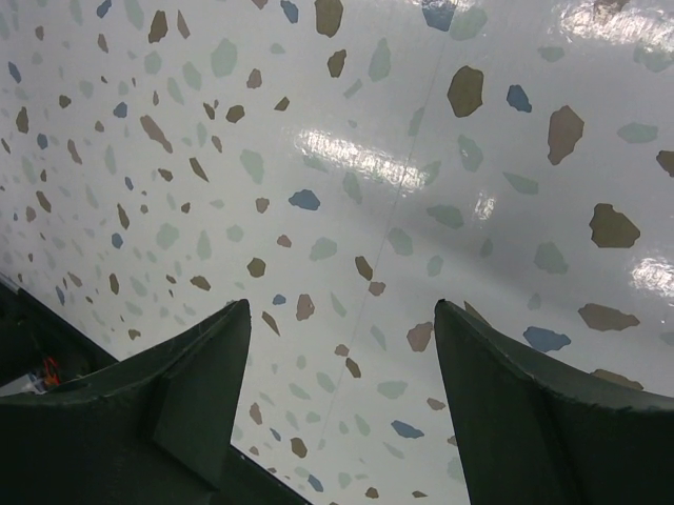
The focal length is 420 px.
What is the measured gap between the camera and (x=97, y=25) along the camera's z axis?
9.87 inches

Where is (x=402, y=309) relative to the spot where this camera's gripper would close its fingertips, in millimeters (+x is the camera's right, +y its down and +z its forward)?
(31, 9, 66)

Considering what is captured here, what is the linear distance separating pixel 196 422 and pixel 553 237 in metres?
0.15

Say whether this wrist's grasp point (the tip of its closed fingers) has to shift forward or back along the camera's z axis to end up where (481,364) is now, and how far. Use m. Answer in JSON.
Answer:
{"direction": "back", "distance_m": 0.052}

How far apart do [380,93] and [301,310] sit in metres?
0.13

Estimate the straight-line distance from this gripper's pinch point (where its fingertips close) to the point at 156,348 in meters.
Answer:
0.07

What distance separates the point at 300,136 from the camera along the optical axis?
209mm

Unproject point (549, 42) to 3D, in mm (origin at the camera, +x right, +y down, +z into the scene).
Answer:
(73, -77, 146)

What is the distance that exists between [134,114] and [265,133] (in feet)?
0.35

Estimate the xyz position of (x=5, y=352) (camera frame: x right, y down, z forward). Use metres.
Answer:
(-0.336, 0.093, 0.404)

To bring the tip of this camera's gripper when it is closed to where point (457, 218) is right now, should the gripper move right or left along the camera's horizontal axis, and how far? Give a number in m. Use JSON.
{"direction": "right", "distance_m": 0.051}

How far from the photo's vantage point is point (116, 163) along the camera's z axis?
28.8 cm

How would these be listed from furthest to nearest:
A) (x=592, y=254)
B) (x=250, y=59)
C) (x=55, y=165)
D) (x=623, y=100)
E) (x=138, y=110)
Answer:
(x=55, y=165) > (x=138, y=110) > (x=250, y=59) > (x=592, y=254) > (x=623, y=100)

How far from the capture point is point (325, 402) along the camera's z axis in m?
0.27

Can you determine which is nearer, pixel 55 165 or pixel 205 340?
pixel 205 340

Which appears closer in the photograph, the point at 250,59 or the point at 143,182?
the point at 250,59

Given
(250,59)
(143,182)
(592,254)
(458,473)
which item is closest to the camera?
(592,254)

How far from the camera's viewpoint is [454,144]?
0.17 m

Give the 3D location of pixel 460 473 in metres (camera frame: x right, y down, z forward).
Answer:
(0.066, 0.123, 0.235)

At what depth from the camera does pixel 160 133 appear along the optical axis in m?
0.26

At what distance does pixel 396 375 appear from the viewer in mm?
233

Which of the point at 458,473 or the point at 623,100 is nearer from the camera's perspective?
the point at 623,100

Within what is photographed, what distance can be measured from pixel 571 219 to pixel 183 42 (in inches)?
8.41

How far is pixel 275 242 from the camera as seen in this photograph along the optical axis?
0.24 metres

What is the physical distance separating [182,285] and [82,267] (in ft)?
0.43

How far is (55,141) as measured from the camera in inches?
12.41

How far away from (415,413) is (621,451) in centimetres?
19.4
